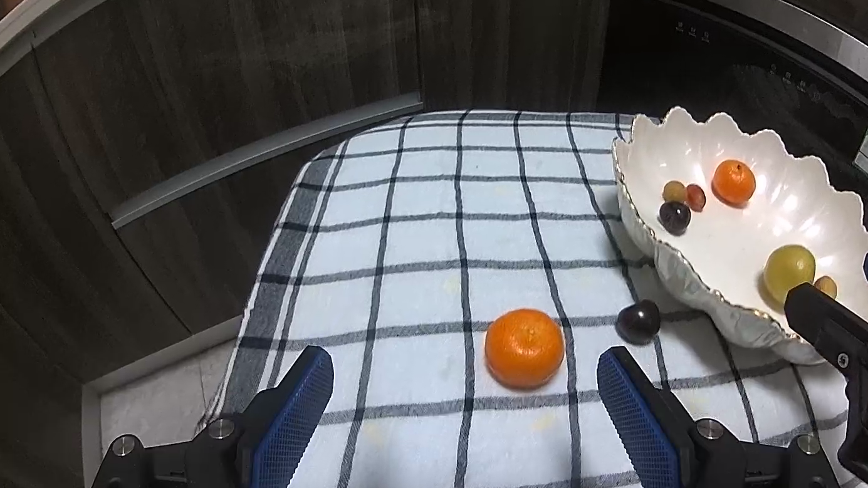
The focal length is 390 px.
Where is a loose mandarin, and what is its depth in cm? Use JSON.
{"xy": [524, 348], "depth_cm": 19.4}
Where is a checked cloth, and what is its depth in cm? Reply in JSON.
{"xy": [407, 448], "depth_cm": 18.2}
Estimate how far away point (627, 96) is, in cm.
70.6
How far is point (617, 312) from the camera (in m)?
0.245
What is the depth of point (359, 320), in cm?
24.0
